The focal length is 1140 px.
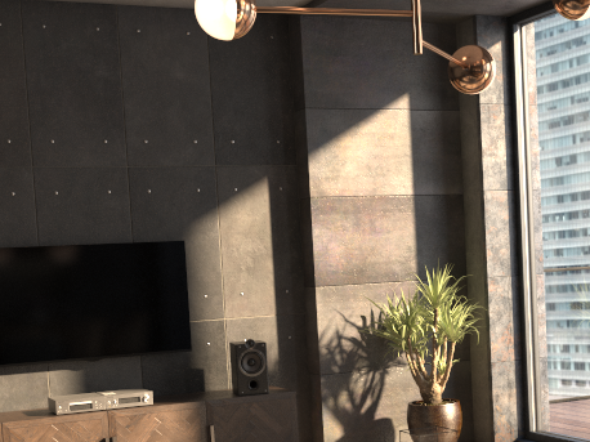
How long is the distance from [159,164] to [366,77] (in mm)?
1548

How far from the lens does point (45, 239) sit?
7280mm

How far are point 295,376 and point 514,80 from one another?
8.40 feet

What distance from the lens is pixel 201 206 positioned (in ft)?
25.2

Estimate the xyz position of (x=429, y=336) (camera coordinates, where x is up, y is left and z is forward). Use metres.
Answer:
(-0.82, -0.96, 8.04)

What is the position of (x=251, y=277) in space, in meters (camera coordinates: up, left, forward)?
(-0.39, 0.29, 7.77)

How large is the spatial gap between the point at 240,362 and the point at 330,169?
1502mm

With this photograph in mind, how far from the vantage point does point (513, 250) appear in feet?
26.1

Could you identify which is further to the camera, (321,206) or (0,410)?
(321,206)

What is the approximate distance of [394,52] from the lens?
8.04 m

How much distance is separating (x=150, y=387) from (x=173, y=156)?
4.95 feet

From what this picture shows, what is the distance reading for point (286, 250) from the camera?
7876 millimetres

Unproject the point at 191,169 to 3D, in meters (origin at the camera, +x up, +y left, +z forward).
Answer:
(0.33, 0.67, 7.65)

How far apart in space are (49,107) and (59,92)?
117 mm

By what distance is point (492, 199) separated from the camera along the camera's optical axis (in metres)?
7.90

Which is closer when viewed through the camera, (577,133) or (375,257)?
(577,133)

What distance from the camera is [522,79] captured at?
7933 mm

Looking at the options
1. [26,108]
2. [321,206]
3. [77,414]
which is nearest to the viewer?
[77,414]

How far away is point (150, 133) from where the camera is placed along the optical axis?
298 inches

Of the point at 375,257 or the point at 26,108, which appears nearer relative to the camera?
the point at 26,108

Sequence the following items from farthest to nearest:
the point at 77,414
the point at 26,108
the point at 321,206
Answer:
the point at 321,206 → the point at 26,108 → the point at 77,414

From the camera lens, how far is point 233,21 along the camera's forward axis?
3607 mm

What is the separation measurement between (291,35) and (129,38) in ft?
3.61
